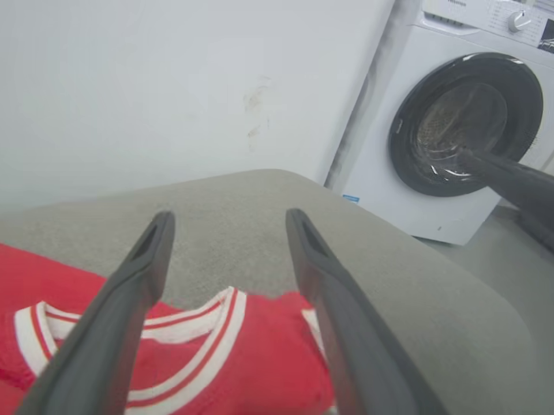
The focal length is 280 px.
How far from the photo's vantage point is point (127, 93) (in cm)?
48.2

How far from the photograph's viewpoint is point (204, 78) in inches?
22.91

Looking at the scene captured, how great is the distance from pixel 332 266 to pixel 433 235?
167.7 cm

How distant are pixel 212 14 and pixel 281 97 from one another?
0.980 feet

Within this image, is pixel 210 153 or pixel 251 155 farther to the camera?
pixel 251 155

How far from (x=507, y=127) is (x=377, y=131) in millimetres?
566

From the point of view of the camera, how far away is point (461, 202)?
1.45m

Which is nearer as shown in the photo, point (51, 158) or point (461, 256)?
point (51, 158)

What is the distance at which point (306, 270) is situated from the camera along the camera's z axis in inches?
3.30

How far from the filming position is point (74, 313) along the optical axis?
0.20 metres

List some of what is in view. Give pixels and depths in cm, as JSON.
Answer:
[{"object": "washing machine", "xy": [452, 132], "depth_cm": 127.1}]

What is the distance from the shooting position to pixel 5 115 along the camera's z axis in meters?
0.36

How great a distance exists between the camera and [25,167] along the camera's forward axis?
16.34 inches

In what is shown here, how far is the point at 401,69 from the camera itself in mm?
1056

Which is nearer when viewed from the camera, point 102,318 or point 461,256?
point 102,318

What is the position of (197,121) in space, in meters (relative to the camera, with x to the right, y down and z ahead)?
(-0.180, -0.195, 0.620)

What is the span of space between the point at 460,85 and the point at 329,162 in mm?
558

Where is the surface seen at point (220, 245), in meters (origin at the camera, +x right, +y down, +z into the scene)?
(-0.066, 0.043, 0.321)
